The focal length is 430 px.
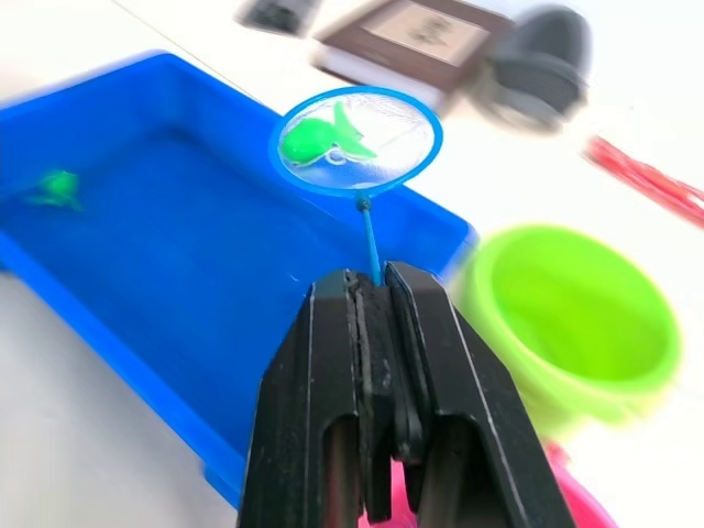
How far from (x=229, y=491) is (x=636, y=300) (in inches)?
8.76

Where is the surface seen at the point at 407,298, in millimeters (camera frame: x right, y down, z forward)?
(9, 6, 72)

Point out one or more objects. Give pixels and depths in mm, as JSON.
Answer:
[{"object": "bright green toy fish", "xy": [323, 136], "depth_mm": 202}]

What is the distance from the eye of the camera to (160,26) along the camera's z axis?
519mm

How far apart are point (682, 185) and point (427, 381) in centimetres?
52.0

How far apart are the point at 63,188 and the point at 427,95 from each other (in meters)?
0.337

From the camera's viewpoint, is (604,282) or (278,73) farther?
(278,73)

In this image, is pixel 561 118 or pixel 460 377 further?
pixel 561 118

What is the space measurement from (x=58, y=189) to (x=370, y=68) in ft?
1.054

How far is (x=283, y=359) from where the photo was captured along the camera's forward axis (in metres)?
0.065

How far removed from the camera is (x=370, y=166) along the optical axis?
188 millimetres

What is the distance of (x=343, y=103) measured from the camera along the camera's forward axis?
211mm

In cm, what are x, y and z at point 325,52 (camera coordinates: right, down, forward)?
(-3.0, -23.3, 47.9)

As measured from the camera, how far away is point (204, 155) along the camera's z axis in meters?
0.349

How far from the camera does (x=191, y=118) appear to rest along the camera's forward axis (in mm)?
338

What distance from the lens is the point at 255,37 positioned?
530 mm

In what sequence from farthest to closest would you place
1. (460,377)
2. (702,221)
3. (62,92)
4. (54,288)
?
(702,221), (62,92), (54,288), (460,377)

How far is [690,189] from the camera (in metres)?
0.443
